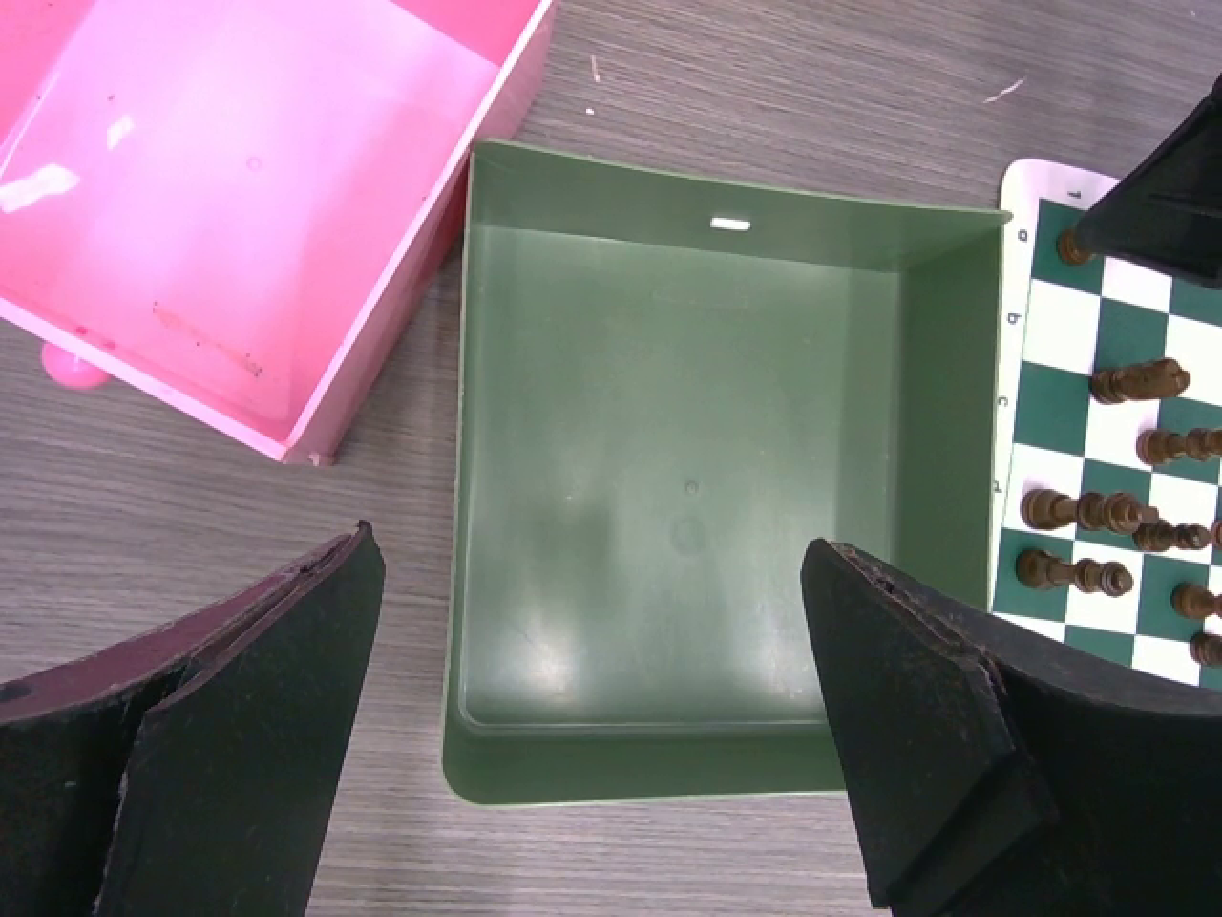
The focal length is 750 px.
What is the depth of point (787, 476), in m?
0.301
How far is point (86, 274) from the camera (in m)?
0.255
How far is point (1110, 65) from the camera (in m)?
0.341
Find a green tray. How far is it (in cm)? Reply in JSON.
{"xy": [678, 478], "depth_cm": 29.2}
